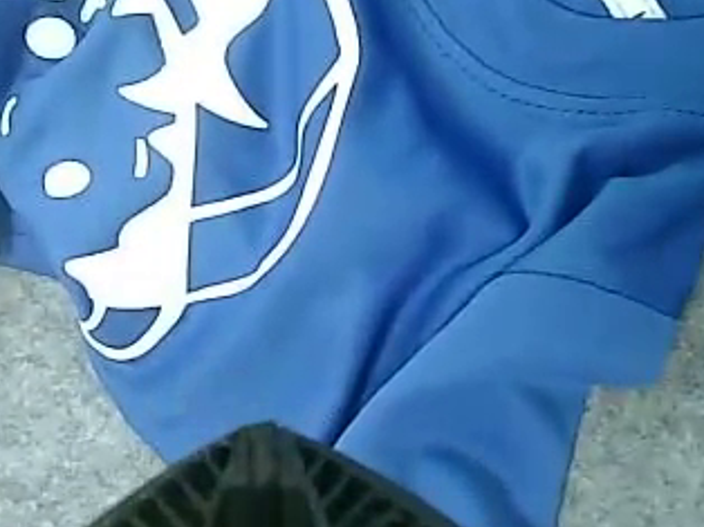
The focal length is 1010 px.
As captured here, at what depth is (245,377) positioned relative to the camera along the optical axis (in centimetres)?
24.4

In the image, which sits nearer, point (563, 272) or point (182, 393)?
point (563, 272)

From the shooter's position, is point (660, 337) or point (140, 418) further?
point (140, 418)

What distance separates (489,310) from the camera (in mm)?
227

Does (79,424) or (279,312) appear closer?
(279,312)

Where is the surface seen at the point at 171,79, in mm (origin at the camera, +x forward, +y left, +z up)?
(238, 43, 43)

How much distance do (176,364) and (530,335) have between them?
87 millimetres

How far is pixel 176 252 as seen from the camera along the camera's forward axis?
0.239 metres

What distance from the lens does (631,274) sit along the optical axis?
0.225m

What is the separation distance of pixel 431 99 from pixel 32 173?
0.096 metres

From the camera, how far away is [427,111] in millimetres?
240

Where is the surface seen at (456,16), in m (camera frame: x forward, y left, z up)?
(0.248, -0.025, 0.060)

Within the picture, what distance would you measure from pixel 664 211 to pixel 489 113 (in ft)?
0.156

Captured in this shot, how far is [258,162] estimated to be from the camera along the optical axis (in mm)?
239

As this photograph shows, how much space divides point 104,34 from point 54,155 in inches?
1.25

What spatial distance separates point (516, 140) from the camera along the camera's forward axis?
0.246m

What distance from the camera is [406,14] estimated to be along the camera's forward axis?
9.77 inches

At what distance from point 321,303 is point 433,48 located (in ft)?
0.226

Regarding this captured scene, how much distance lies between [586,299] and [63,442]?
5.75 inches

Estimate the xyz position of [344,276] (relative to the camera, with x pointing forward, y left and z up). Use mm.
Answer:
(233, 2, -3)

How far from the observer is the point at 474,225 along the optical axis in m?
0.236
